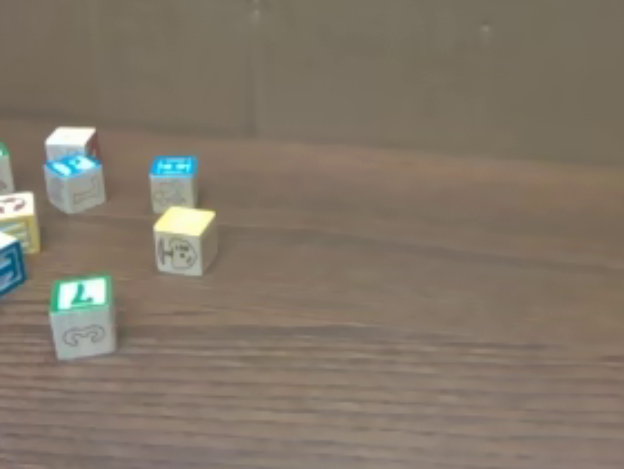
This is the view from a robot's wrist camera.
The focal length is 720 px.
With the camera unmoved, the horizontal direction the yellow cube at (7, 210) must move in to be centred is right.
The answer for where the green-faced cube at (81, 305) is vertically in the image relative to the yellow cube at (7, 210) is down.
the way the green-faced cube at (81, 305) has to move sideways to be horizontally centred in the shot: right.
